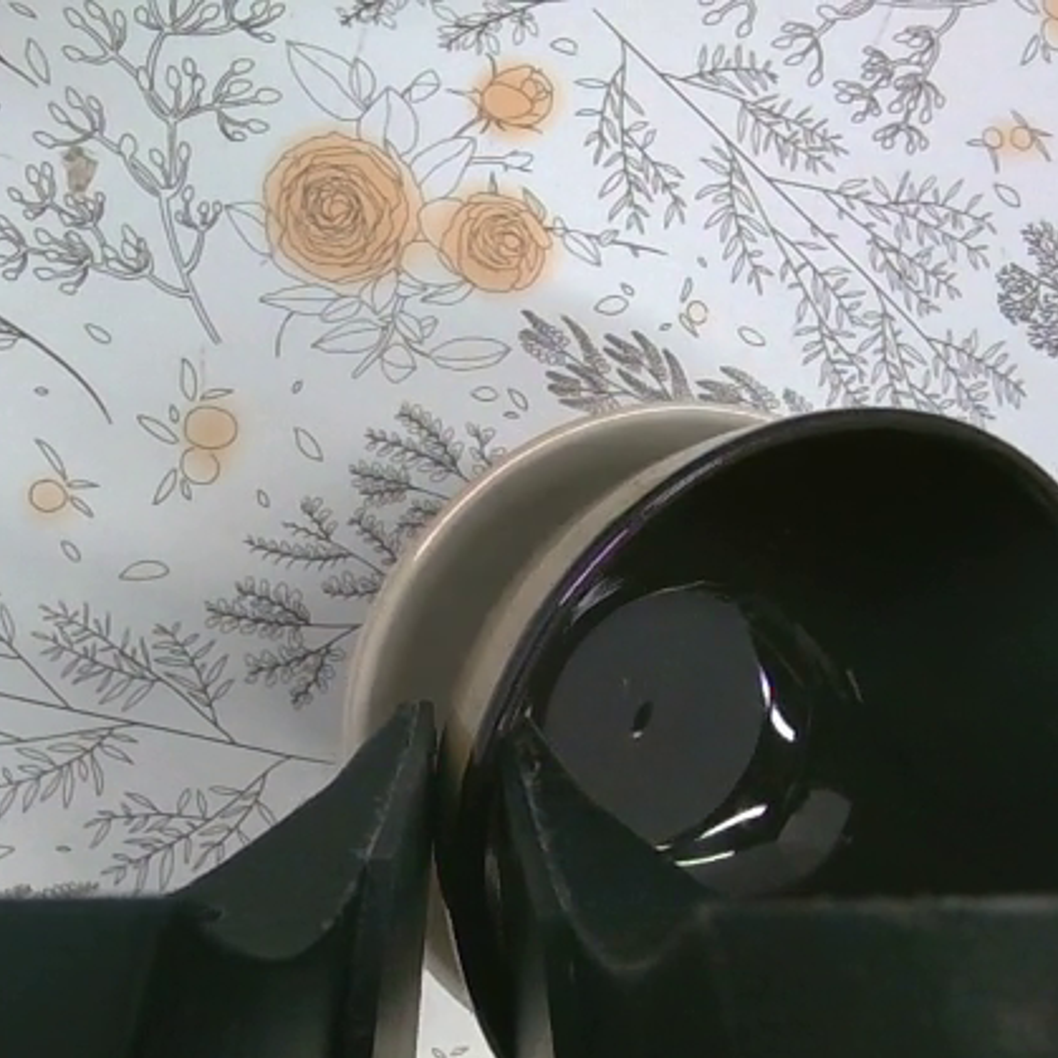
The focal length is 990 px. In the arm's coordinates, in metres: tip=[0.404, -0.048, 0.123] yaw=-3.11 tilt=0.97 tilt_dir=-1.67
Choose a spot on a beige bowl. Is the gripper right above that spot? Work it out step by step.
Beige bowl: at (433, 612)
Where the gripper would land: (463, 735)
Error right in the picture ≈ -0.003 m
Error up in the picture ≈ 0.019 m
Picture right, in the arm's axes = (cos(yaw), sin(yaw)) = (cos(-3.11), sin(-3.11)) = (-1.000, -0.032)
Picture up, in the arm's axes = (-sin(yaw), cos(yaw)) = (0.032, -1.000)
Move = error right × picture right + error up × picture up = -0.003 × (-1.000, -0.032) + 0.019 × (0.032, -1.000) = (0.004, -0.019) m
New position = tip + move = (0.404, -0.048) + (0.004, -0.019) = (0.408, -0.067) m
Length of the move = √(0.004² + (-0.019)²) = 0.019 m
Lined up (within 0.02 m)? 0.019 < 0.02, so yes
